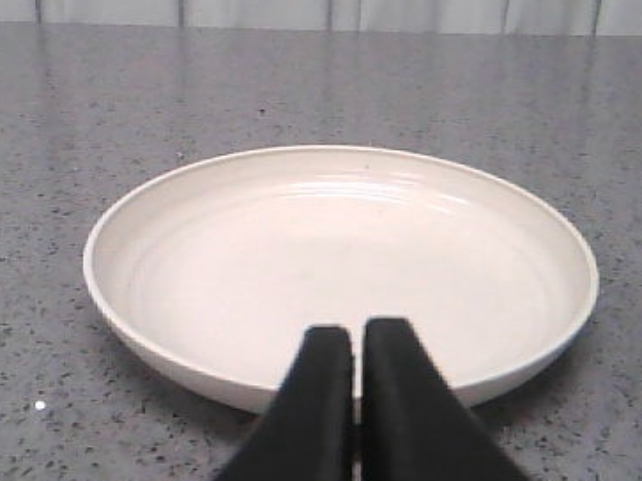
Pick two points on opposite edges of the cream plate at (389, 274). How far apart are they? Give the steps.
Physical size ≈ 19.0 cm
Opposite edges: (89, 285), (595, 268)
Size in pixels = sqrt((595 - 89)^2 + (285 - 268)^2) = 506 px
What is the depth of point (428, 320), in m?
0.341
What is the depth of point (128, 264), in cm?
35.4
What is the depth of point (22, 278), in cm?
37.1
